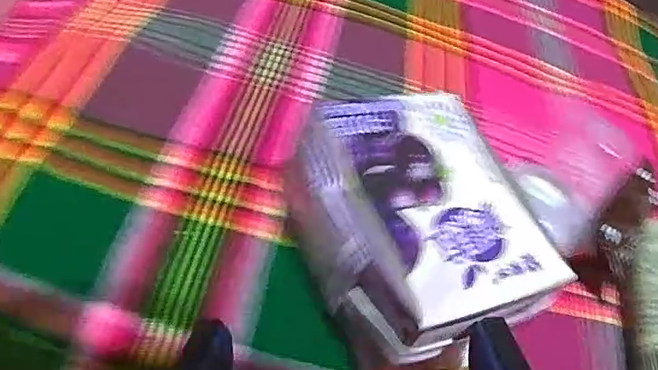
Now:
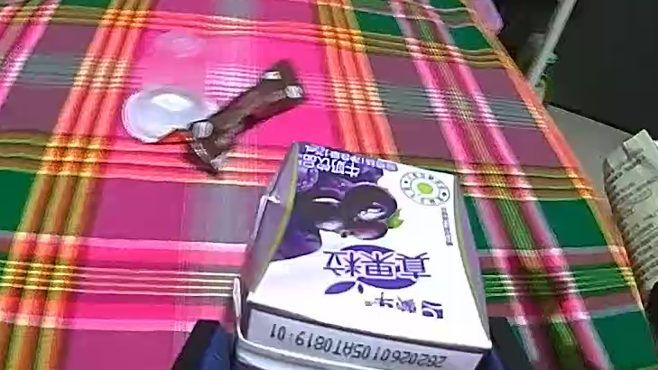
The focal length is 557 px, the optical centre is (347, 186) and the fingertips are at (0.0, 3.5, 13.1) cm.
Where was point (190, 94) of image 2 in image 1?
[555, 179]
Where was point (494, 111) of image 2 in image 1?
out of view
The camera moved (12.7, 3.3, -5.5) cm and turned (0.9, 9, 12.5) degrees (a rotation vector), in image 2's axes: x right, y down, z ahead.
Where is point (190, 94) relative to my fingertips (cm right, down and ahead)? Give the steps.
Match in image 1: (555, 179)
Lens distortion: small
Corrected for the turn = (555, 179) rotated by (-0.9, -9, -12.5) degrees = (456, 154)
Shift in x = 456 - 190 = 266 px
Pixels from centre = 456 - 347 = 109 px
Depth = (focal length * move right - pixels from centre * move ahead) / shift = (557 * 12.7 - 109 * (-5.5)) / 266 = (7073.9 - (-599.5)) / 266 = 7673.4 / 266 = 28.8 cm
Right of the camera ≈ -8.4 cm
Down from the camera ≈ -5.0 cm
Offset = (right, down, depth) - fingertips = (-8.4, -5.0, 28.8) - (0.0, 3.5, 13.1) = (-8.4, -8.5, 15.7) cm
Is that point where the fingertips would close? no
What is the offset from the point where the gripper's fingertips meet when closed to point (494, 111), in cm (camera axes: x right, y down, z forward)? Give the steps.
Match in image 1: out of view, so can't triangulate
Depth ≈ 34.3 cm
Right of the camera ≈ 9.3 cm
Down from the camera ≈ -4.8 cm
Offset = (right, down, depth) - fingertips = (9.3, -4.8, 34.3) - (0.0, 3.5, 13.1) = (9.3, -8.3, 21.2) cm
Is that point where the fingertips would close? no
